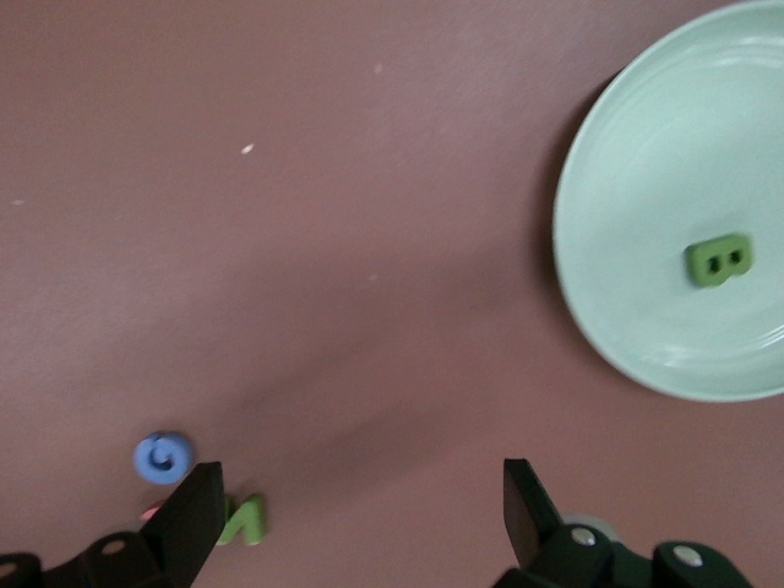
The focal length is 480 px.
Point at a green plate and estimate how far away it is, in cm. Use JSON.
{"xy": [613, 184], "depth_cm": 25.4}
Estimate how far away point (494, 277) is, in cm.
26.9
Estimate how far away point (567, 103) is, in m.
0.25
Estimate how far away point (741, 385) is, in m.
0.26
